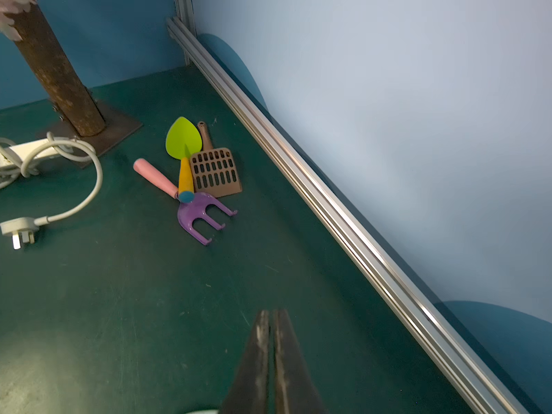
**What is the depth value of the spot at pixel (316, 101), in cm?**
About 36.1 centimetres from the camera.

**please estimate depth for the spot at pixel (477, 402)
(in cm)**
That's 26.2 centimetres.

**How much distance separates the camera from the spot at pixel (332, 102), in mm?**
About 338 millimetres.

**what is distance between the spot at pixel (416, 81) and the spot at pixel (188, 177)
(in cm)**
Around 35.7 centimetres.

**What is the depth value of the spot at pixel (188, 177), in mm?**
Somewhere near 414 millimetres.

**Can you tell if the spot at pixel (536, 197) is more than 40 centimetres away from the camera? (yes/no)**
no

